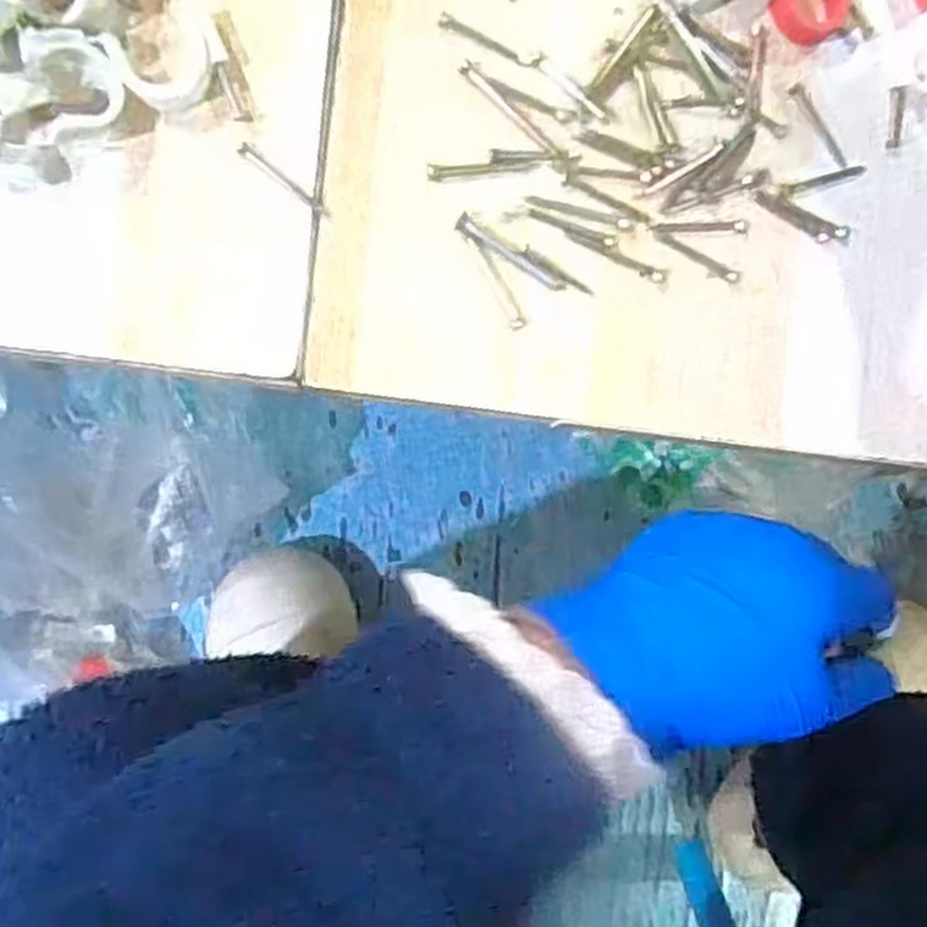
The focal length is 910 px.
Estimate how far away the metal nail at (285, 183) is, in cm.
27.2
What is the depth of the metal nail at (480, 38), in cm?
28.1
